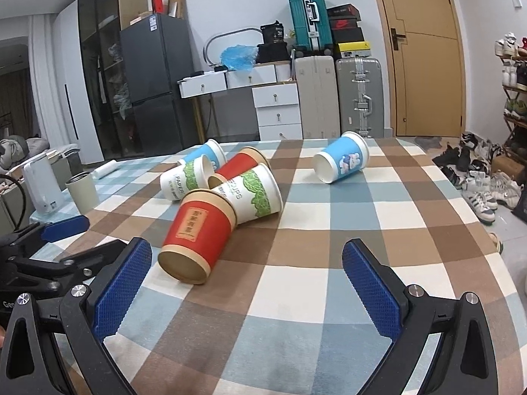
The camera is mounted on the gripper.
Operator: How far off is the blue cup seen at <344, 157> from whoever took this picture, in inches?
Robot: around 14.5 inches
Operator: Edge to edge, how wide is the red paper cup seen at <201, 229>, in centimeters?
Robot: around 6.0 centimeters
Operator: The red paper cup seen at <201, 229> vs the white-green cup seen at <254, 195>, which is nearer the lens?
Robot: the red paper cup
